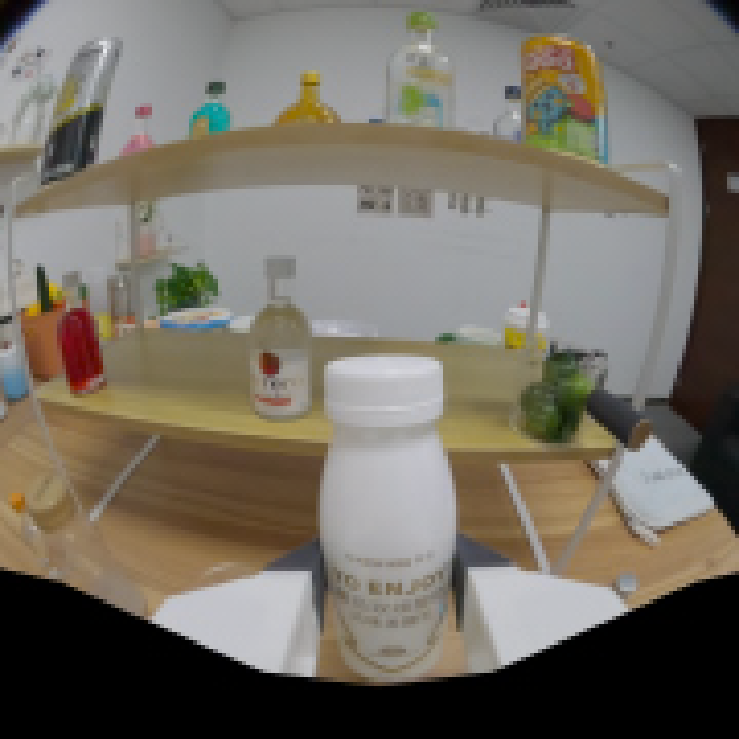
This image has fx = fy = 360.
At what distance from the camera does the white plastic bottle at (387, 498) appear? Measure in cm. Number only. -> 9.1
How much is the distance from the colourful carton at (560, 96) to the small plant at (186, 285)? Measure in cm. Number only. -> 145.3
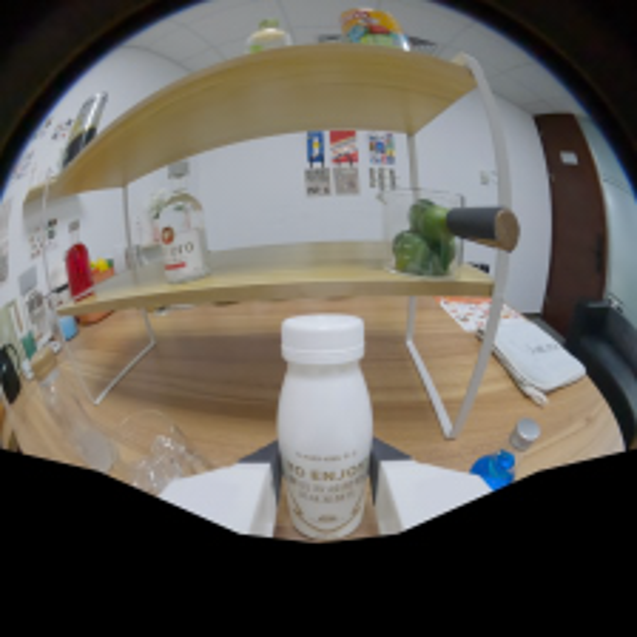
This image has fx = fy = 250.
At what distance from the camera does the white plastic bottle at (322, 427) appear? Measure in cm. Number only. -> 9.1
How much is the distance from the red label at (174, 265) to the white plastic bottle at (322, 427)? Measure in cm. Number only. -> 15.4
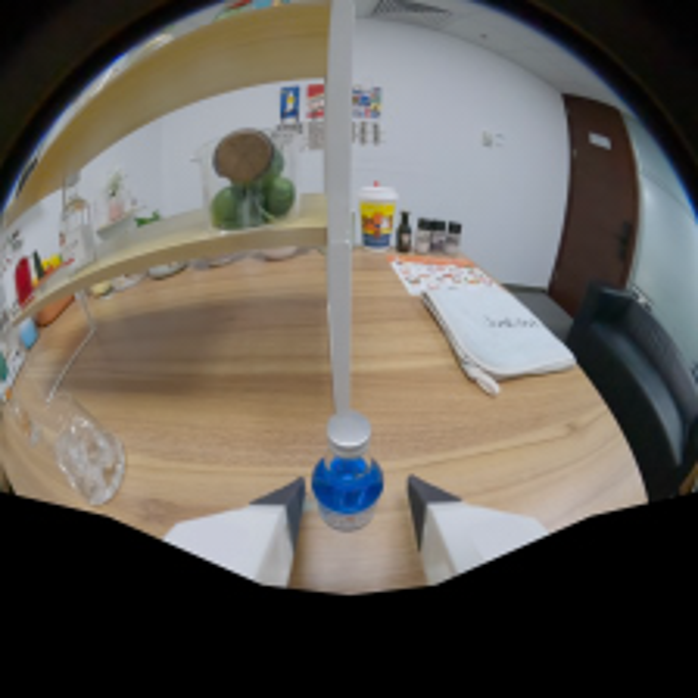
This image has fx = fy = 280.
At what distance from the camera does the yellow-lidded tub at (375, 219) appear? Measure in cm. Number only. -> 52.8
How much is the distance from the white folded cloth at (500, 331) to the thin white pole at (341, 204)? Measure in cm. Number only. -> 27.6
